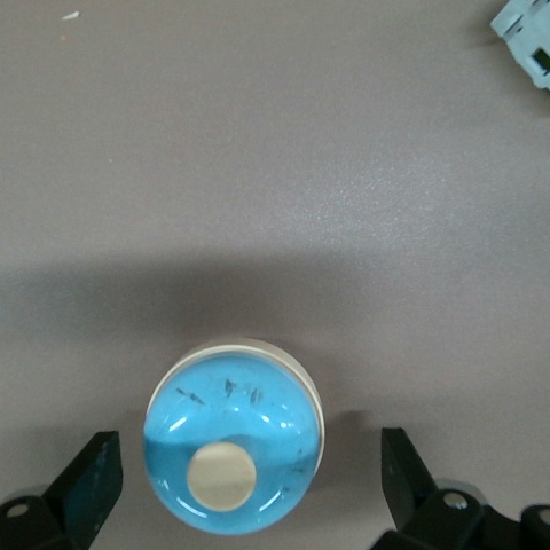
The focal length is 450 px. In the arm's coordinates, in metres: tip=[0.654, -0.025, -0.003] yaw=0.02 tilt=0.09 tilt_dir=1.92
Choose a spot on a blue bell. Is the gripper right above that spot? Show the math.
Blue bell: at (234, 450)
Spot straight below the gripper: (250, 438)
Error right in the image ~ -0.001 m
Error up in the image ~ 0.012 m (as if seen from straight overhead; perspective puts the point's pixel below the landing spot)
Image right, in the arm's axes = (cos(yaw), sin(yaw)) = (cos(0.02), sin(0.02)) = (1.000, 0.020)
Image up, in the arm's axes = (-sin(yaw), cos(yaw)) = (-0.020, 1.000)
Move = error right * image right + error up * image up = -0.001 * (1.000, 0.020) + 0.012 * (-0.020, 1.000) = (-0.001, 0.012) m
New position = tip + move = (0.654, -0.025) + (-0.001, 0.012) = (0.653, -0.013) m
Distance to move = sqrt((-0.001)**2 + 0.012**2) = 0.012 m
Lined up (within 0.02 m)? 0.012 < 0.02, so yes
